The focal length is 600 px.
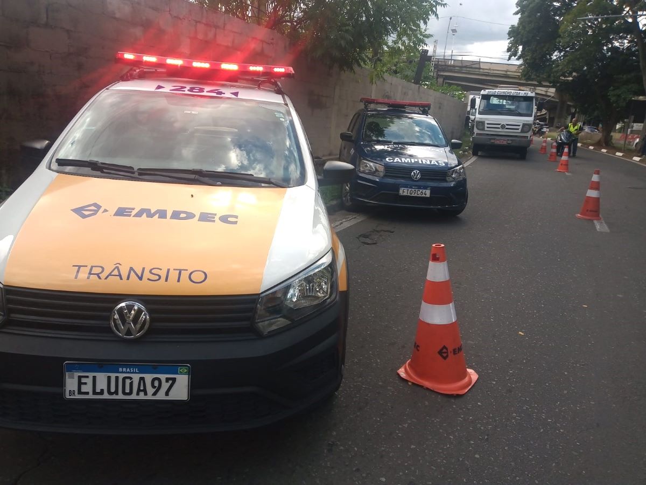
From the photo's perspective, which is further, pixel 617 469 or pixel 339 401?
pixel 339 401

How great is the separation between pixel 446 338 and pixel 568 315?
6.36 feet

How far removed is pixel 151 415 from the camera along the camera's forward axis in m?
2.40

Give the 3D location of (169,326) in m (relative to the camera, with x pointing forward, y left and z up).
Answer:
(2.38, 0.61, -0.33)

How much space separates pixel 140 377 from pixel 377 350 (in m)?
2.04

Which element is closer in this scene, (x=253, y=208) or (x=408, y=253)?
(x=253, y=208)

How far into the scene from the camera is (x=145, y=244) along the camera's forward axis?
2562 mm

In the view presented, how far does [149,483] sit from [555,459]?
187cm

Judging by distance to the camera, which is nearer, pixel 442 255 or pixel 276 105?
pixel 442 255

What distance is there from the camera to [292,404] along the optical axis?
8.42 feet

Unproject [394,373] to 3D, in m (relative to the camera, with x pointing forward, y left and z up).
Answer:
(3.71, -0.45, -0.81)

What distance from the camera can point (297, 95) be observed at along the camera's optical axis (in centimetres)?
1307

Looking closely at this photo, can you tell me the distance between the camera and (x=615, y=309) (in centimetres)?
520

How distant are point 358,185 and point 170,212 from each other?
5.77 meters

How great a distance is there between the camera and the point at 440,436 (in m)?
3.02

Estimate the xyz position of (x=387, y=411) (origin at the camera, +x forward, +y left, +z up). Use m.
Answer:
(3.24, -0.35, -0.91)

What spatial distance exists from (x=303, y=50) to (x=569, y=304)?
909 centimetres

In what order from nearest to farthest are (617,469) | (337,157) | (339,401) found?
(617,469), (339,401), (337,157)

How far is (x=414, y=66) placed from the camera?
115ft

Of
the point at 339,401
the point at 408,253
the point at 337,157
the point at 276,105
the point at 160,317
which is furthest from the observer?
the point at 337,157

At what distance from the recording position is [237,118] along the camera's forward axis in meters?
4.00

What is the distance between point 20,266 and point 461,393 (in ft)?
7.88

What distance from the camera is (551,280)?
235 inches
